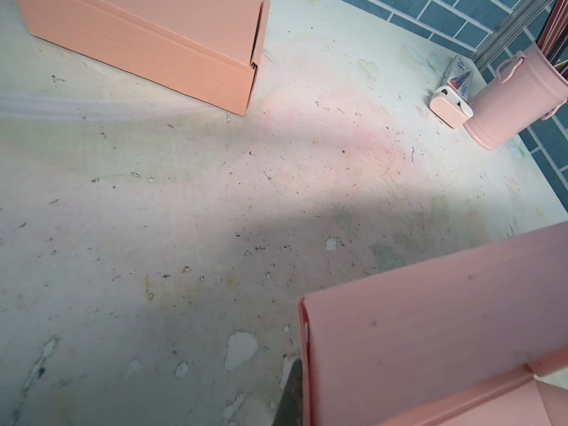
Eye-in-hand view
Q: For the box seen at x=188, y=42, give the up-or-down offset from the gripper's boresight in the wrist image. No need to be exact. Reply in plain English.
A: Go 0.12 meters up.
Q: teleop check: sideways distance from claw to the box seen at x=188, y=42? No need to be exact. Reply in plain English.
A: Something like 0.09 meters to the left.
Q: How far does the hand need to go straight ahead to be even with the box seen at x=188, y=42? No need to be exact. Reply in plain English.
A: 0.15 meters forward.
